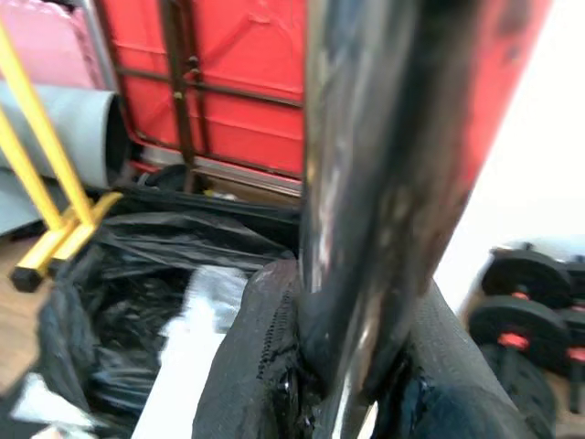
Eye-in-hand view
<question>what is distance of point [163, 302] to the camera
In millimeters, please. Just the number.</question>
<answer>851</answer>
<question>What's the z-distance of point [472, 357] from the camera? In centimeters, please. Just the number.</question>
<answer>6.1</answer>
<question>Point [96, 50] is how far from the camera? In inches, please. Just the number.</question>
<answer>41.5</answer>
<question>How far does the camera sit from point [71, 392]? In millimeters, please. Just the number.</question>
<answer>641</answer>
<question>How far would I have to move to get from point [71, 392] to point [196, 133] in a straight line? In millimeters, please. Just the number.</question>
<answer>687</answer>
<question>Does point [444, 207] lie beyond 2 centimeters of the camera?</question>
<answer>Yes</answer>
